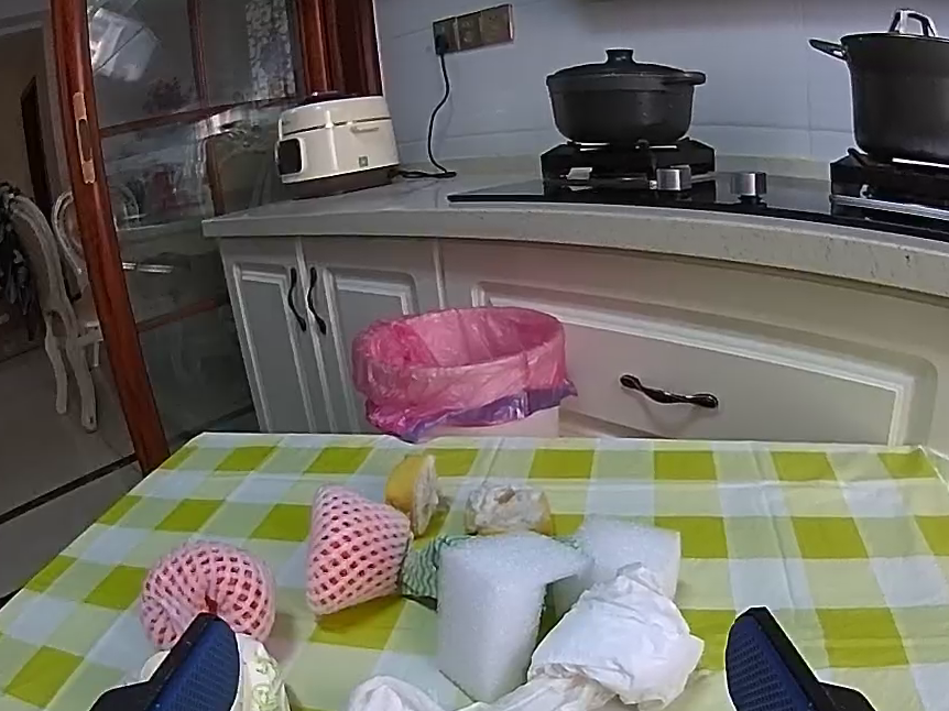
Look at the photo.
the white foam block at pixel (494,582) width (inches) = 2.5
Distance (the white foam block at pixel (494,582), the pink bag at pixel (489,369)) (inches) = 14.6
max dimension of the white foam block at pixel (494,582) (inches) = 3.9
